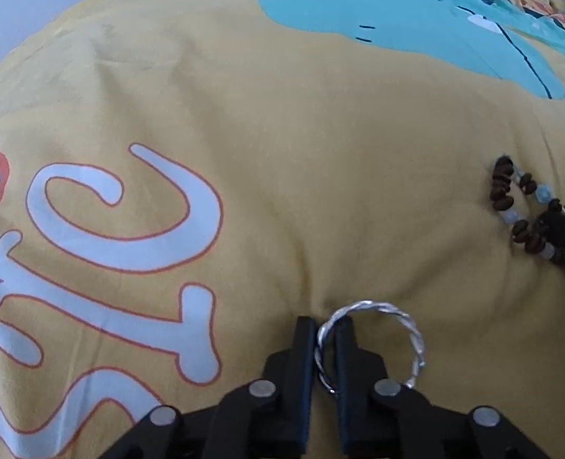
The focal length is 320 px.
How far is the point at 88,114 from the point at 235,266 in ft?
0.456

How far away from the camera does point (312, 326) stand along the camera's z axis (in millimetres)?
99

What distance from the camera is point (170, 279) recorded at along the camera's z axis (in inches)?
4.25

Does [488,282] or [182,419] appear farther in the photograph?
[488,282]

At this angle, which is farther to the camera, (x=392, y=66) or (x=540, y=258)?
(x=392, y=66)

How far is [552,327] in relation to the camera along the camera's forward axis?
9.3 centimetres

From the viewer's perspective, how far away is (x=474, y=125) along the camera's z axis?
0.151 meters

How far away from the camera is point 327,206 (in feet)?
0.413

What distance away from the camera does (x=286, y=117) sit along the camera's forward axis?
0.155m

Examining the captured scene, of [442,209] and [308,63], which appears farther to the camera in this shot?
[308,63]

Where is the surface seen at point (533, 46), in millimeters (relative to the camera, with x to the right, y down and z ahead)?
(297, -234, 257)

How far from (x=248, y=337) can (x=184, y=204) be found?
2.30 inches

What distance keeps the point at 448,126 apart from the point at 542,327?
113 mm

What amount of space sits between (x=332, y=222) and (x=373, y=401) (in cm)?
6.9

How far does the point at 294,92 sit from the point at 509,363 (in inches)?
6.54

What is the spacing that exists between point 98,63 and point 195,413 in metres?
0.252

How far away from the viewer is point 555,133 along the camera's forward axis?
15.4cm

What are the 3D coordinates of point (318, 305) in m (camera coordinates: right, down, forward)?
(0.012, 0.025, 0.105)

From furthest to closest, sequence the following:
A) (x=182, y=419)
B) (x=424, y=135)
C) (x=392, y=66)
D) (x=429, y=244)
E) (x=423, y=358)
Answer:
(x=392, y=66) → (x=424, y=135) → (x=429, y=244) → (x=423, y=358) → (x=182, y=419)

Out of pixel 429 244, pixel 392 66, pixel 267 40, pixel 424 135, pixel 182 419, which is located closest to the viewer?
pixel 182 419

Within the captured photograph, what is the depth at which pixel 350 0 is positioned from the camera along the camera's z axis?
0.274 m

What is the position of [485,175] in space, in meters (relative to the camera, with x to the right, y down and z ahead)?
(0.097, -0.028, 0.132)

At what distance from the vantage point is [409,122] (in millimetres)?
152
